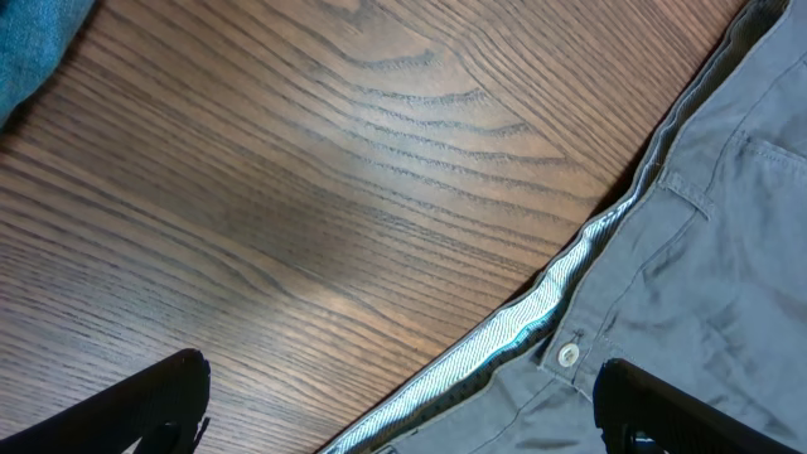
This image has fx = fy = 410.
<question>One statement says the grey shorts at (x=679, y=295) is right of the image centre; another says it is left. Which should be rejected, the first or the second?</question>
<answer>the second</answer>
<question>Suppose the grey shorts at (x=679, y=295) and a cup placed at the exact middle of the image trade positions. Which way does the cup travel, left or right?</question>
<answer>right</answer>
